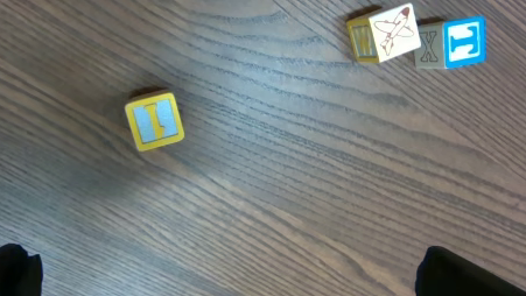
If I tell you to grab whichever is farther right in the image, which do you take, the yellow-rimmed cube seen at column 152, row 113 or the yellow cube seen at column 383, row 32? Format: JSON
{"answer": "the yellow cube"}
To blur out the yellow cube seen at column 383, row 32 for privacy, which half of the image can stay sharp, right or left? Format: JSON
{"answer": "left"}
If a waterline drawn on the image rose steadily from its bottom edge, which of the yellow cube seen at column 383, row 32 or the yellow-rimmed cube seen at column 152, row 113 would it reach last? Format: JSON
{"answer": "the yellow cube"}
